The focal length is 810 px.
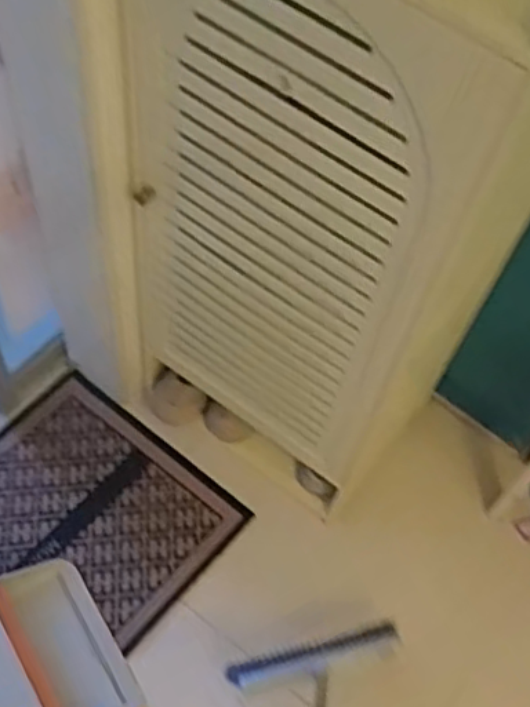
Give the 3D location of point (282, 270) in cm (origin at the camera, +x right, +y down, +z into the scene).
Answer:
(2.1, -9.8, 101.9)

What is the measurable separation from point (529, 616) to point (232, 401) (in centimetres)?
64.3

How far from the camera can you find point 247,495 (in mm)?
1419

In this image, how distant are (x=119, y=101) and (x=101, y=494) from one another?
0.72m

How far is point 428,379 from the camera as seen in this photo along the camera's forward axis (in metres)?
1.41

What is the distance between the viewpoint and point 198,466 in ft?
4.80

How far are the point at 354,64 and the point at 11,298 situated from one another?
0.88 meters

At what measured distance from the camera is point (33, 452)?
1.46 metres

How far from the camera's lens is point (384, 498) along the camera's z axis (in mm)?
1421

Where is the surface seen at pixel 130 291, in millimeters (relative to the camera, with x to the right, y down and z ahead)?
(-209, -92, 1277)

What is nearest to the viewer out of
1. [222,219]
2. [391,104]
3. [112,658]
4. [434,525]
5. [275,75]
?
[391,104]

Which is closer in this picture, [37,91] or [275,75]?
[275,75]

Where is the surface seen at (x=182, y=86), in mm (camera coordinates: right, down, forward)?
(-85, -272, 879)

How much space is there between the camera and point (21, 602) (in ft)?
4.10

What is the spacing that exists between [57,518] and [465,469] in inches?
29.05

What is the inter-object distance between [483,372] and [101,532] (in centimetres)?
74.2

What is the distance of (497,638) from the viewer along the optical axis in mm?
1349

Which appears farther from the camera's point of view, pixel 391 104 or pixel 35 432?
pixel 35 432

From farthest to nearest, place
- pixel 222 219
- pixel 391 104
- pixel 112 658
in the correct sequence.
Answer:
1. pixel 112 658
2. pixel 222 219
3. pixel 391 104

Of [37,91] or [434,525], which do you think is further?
[434,525]

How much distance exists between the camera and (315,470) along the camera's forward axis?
1.30 metres

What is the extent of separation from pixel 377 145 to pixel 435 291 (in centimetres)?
17.8

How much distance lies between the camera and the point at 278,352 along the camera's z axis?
3.845ft
